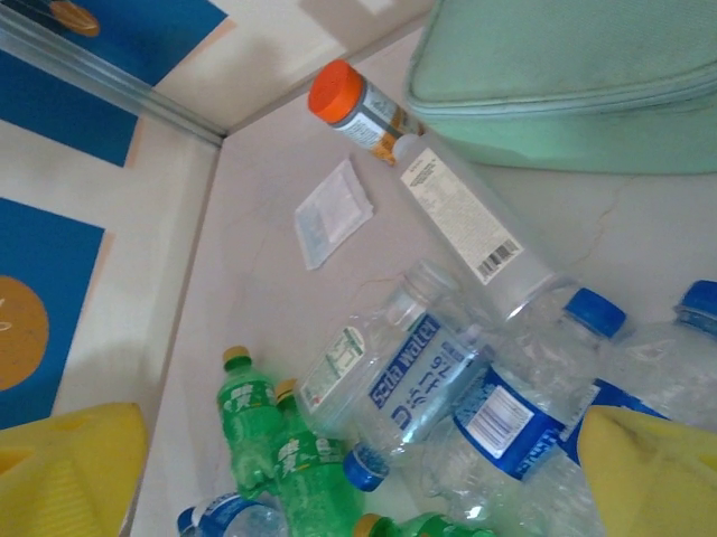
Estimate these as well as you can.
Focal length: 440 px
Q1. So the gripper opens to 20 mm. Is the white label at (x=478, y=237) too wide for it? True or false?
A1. true

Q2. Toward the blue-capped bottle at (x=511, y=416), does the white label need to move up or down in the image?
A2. down

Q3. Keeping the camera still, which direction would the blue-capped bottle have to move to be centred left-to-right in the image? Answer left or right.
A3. left

